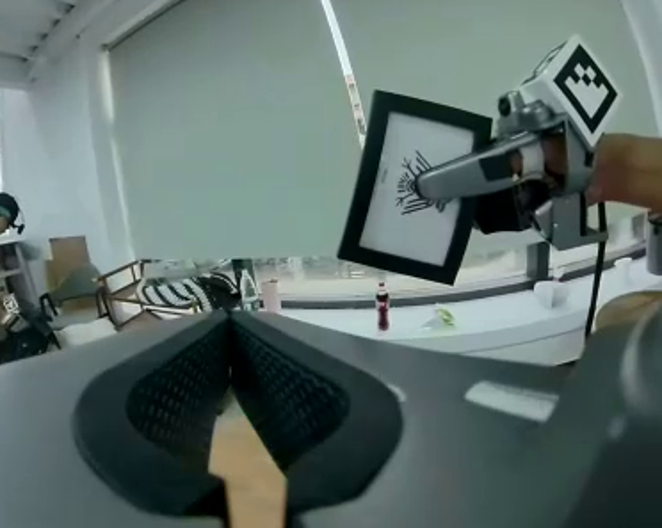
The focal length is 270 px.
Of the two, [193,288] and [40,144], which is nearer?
[193,288]

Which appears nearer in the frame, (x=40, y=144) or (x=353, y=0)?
(x=353, y=0)

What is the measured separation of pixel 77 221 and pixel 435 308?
102.77 inches

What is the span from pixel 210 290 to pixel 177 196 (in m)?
0.74

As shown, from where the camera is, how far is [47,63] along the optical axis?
1031 mm

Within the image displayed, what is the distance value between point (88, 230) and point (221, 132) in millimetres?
1399

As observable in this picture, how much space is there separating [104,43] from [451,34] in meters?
2.46

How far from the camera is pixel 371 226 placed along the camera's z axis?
24.3 cm

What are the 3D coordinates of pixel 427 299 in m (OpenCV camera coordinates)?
(0.543, 0.208, 1.614)

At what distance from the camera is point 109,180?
145.2 cm

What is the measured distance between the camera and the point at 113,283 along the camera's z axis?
164.6cm

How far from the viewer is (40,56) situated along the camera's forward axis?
937 millimetres

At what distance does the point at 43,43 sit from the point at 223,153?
221.9cm

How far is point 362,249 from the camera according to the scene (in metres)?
0.25

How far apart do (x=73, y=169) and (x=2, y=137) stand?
2.09 meters

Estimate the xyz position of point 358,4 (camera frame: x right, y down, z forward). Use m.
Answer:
(0.257, -1.280, 1.017)

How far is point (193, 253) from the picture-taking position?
163.8 centimetres

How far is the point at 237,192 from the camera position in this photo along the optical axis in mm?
1448

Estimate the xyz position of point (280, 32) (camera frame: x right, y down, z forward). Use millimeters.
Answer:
(-188, -1233, 1096)

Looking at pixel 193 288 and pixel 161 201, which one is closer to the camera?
pixel 193 288

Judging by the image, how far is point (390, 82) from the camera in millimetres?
1162
